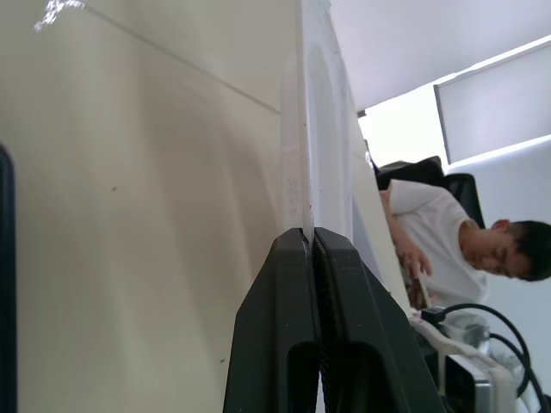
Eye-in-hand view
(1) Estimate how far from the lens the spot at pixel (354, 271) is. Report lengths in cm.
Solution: About 7.1 cm
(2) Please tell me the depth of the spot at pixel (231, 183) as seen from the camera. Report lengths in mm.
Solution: About 239 mm
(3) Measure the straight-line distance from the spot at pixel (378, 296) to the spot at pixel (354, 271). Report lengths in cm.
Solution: About 0.7 cm
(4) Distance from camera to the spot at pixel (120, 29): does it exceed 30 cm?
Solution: No
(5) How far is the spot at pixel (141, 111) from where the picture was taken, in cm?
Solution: About 18.5 cm
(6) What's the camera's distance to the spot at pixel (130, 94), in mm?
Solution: About 182 mm
